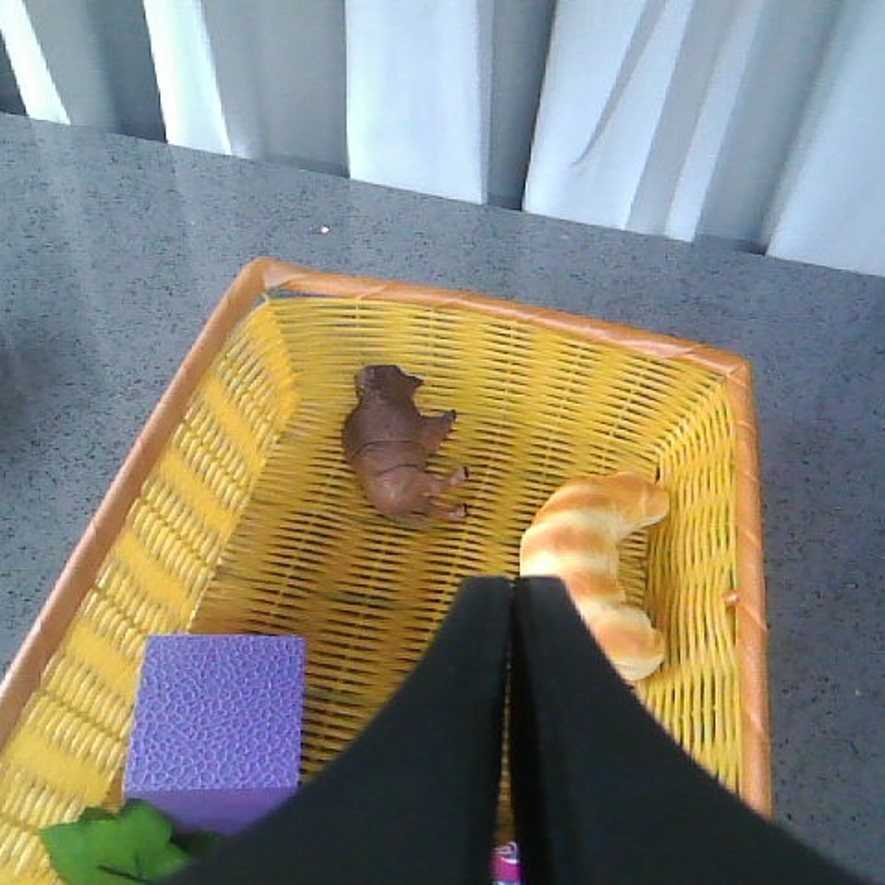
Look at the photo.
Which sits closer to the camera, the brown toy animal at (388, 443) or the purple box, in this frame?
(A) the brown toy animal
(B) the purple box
B
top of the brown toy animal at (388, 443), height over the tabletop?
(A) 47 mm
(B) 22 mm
A
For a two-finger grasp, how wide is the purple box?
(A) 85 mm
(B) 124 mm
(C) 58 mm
C
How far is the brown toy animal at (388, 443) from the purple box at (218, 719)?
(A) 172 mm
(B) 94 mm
A
